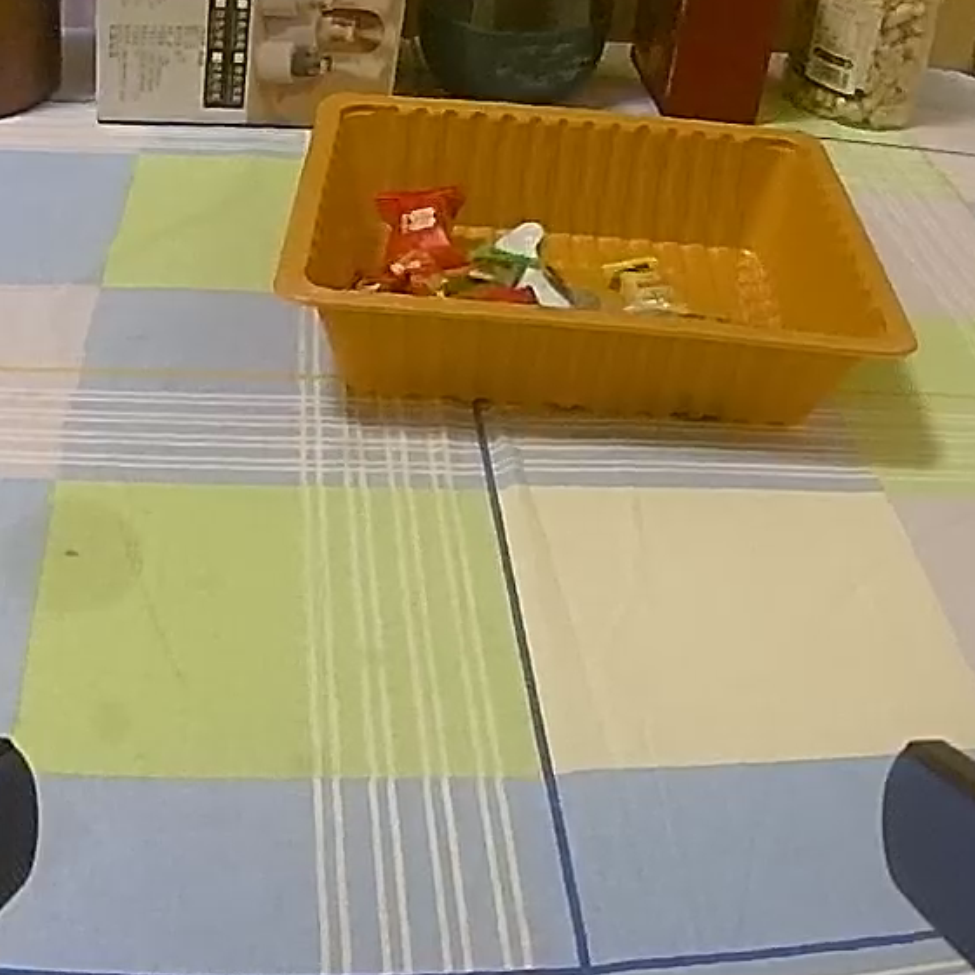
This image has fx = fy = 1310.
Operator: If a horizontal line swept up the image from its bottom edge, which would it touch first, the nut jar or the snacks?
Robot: The snacks
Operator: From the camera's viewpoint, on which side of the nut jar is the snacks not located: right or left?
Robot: Right
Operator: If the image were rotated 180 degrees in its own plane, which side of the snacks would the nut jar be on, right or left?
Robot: Left
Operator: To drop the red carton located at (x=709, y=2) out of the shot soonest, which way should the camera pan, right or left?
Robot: Left
